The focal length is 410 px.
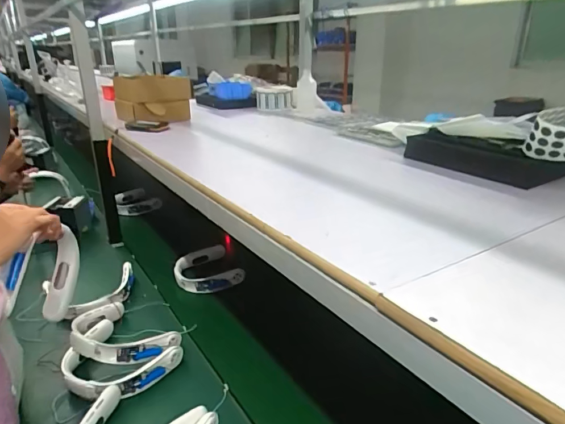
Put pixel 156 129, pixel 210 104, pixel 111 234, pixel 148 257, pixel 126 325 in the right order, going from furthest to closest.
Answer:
pixel 210 104, pixel 111 234, pixel 148 257, pixel 156 129, pixel 126 325

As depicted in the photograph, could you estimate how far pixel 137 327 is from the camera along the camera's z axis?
1.121m

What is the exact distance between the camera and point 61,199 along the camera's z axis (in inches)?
62.01

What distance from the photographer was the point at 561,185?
0.748 metres

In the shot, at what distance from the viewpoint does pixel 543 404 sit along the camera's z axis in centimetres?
29.4

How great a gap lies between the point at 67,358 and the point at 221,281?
0.472 meters

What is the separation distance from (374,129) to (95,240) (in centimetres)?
113.8

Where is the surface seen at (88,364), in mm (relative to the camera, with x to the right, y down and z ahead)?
(-439, 346, 922)

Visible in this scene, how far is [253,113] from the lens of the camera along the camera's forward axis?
1649 millimetres

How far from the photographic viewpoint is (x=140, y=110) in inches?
55.67

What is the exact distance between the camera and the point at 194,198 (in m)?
0.832

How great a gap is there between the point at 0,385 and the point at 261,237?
55.1cm

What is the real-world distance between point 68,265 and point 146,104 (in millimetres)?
678

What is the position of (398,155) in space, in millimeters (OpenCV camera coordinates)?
(286, -139, 1004)

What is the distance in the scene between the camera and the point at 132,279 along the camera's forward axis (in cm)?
124.7

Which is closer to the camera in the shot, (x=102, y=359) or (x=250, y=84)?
(x=102, y=359)

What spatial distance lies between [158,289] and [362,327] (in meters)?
1.006

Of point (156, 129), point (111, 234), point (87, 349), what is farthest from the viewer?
point (111, 234)

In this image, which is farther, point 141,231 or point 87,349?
point 141,231

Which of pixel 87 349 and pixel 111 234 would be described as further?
pixel 111 234

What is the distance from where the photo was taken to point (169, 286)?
4.332 feet

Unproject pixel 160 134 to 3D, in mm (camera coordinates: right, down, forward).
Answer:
(-384, -243, 1282)

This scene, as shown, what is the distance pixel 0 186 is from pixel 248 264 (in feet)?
3.213
